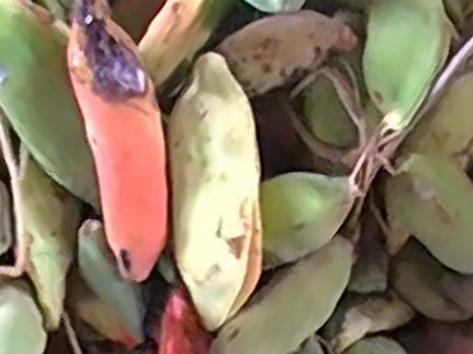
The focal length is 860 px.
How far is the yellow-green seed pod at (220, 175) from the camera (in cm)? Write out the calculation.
Edges: (210, 52), (222, 326)
Physical size ≈ 10.7 cm
Size in the image = √((222 - 210)² + (326 - 52)²) = 274 px
Depth = focal length · physical size / size in the image = 860 · 10.7 / 274 = 33.6 cm
